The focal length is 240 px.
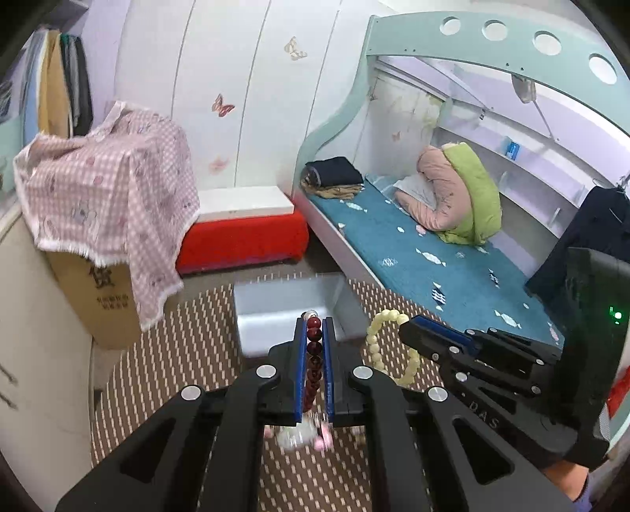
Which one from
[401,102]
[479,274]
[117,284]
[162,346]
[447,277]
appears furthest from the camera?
[401,102]

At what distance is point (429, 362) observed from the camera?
31.0 cm

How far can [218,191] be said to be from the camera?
1.299m

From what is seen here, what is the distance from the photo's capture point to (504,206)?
1.302m

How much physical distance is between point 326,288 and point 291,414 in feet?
0.854

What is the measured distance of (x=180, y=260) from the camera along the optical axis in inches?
43.83

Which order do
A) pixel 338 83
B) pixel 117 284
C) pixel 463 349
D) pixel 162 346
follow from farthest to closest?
pixel 338 83 → pixel 117 284 → pixel 162 346 → pixel 463 349

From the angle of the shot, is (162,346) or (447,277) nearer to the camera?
(162,346)

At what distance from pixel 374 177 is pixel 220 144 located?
1.114m

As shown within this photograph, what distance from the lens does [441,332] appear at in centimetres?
15.4

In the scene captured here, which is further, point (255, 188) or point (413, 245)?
point (255, 188)

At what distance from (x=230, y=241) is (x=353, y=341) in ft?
3.551

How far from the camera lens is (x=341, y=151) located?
1.521 meters

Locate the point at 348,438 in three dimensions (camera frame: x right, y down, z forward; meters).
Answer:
(0.035, 0.190, 0.214)

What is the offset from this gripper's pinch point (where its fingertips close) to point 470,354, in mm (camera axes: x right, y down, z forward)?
(103, 25, 0)

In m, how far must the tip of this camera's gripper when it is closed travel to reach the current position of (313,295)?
0.196

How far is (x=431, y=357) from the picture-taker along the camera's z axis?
13.9 cm

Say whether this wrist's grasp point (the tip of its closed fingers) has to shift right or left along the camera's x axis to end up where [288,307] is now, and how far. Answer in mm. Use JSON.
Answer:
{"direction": "left", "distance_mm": 38}

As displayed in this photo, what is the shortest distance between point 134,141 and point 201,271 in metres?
0.890

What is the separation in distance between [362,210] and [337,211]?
166 millimetres

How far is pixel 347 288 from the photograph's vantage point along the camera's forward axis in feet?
1.017

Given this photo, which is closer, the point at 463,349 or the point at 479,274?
the point at 463,349

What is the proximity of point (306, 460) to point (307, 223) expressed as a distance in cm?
133.2

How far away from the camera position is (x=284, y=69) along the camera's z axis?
1.026 meters

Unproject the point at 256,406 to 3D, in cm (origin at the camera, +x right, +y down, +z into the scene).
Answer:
(-1.8, 4.3, 6.3)

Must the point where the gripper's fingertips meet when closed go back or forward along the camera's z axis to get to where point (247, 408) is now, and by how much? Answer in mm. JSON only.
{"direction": "back", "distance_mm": 69}

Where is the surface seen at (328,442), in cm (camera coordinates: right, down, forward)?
(1.2, 18.2, 20.2)
